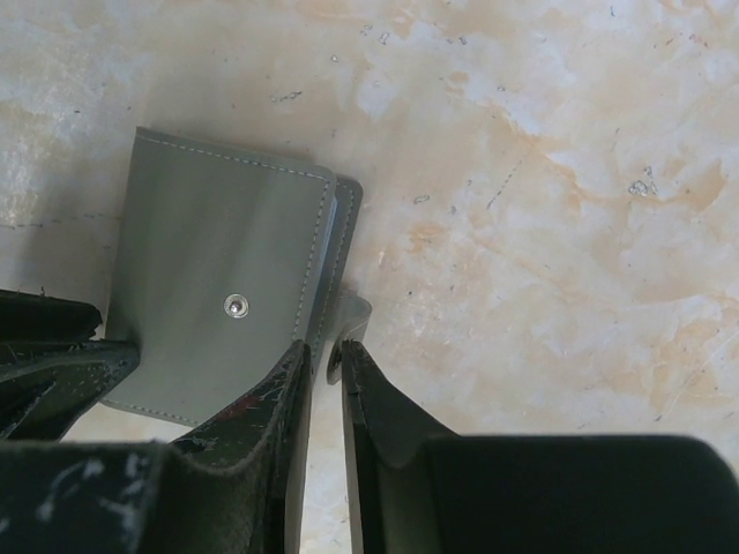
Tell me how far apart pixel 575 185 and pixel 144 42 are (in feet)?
0.547

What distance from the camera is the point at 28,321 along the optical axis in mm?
156

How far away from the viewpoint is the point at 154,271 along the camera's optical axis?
170mm

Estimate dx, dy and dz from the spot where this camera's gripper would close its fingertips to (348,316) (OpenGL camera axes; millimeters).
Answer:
(4, 6, -45)

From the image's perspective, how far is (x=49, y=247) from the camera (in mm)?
179

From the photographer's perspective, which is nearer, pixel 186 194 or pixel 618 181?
pixel 186 194

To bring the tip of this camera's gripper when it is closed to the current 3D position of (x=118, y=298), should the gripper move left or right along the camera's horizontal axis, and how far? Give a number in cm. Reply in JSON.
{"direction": "left", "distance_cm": 7.8}

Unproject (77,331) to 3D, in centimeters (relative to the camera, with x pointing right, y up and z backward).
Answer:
(-10.7, -2.0, -17.6)

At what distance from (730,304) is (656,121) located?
0.276 ft

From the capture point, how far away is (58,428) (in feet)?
0.499

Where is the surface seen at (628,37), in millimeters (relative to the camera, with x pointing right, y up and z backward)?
(95, 88, -188)

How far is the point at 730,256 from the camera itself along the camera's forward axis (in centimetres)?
21.0

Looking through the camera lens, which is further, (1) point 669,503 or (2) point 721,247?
(2) point 721,247

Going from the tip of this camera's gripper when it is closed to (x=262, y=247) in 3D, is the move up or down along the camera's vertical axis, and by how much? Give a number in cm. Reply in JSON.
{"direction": "up", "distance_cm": 3.1}

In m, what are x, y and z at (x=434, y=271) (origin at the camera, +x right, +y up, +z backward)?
(0.025, 0.002, -0.198)

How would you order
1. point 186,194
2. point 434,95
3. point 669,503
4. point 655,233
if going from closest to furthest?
1. point 669,503
2. point 186,194
3. point 434,95
4. point 655,233

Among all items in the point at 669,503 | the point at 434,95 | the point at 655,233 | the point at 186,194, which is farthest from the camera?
the point at 655,233

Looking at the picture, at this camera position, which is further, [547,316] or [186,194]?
[547,316]

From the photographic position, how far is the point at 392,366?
0.671ft

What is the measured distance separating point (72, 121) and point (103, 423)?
118mm

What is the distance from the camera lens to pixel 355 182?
0.186 m

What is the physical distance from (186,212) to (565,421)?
0.579 ft

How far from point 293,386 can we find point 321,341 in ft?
0.281

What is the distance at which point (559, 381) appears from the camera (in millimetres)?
214

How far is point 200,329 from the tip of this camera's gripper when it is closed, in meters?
0.054

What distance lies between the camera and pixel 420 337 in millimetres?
203
